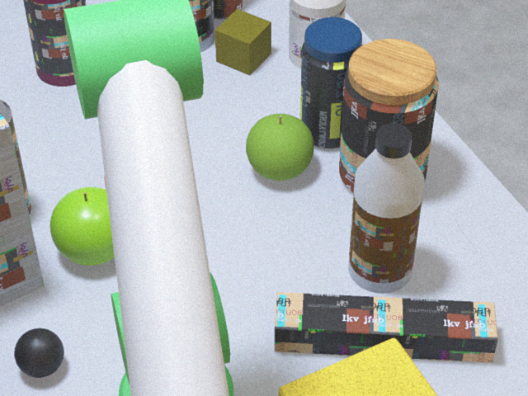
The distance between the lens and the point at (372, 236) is one hundred five centimetres.
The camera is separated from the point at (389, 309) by one hundred five centimetres.
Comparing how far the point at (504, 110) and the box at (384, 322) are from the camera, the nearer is the box at (384, 322).
